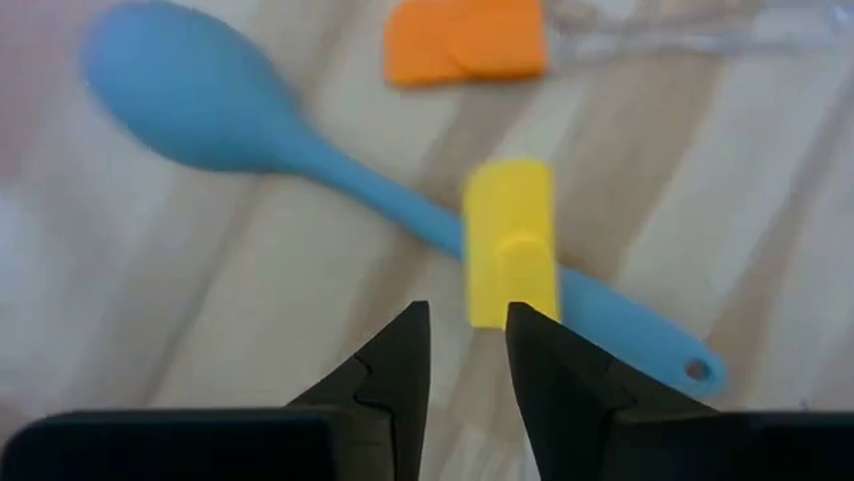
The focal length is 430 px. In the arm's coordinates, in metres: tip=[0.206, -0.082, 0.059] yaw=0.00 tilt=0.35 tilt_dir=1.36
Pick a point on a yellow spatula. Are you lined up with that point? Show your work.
Yellow spatula: at (511, 265)
Going straight down, the gripper lands at: (445, 292)
Gap right in the image ~ 0.020 m
Gap up in the image ~ 0.012 m
Image right, in the arm's axes = (cos(yaw), sin(yaw)) = (cos(0.00), sin(0.00)) = (1.000, 0.000)
Image up, in the arm's axes = (-sin(yaw), cos(yaw)) = (0.000, 1.000)
Move = gap right * image right + gap up * image up = 0.020 * (1.000, 0.000) + 0.012 * (0.000, 1.000) = (0.020, 0.012) m
New position = tip + move = (0.206, -0.082) + (0.020, 0.012) = (0.226, -0.070) m
Length of the move = sqrt(0.020**2 + 0.012**2) = 0.023 m
Lined up (within 0.02 m)? 0.023 >= 0.02, so no
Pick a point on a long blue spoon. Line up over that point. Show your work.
Long blue spoon: at (184, 82)
Going straight down, the gripper lands at: (445, 292)
Gap right in the image ~ -0.098 m
Gap up in the image ~ 0.080 m
Image right, in the arm's axes = (cos(yaw), sin(yaw)) = (cos(0.00), sin(0.00)) = (1.000, 0.000)
Image up, in the arm's axes = (-sin(yaw), cos(yaw)) = (0.000, 1.000)
Move = gap right * image right + gap up * image up = -0.098 * (1.000, 0.000) + 0.080 * (0.000, 1.000) = (-0.098, 0.080) m
New position = tip + move = (0.206, -0.082) + (-0.098, 0.080) = (0.108, -0.002) m
Length of the move = sqrt((-0.098)**2 + 0.080**2) = 0.127 m
Lined up before the move (within 0.02 m)? 0.127 >= 0.02, so no
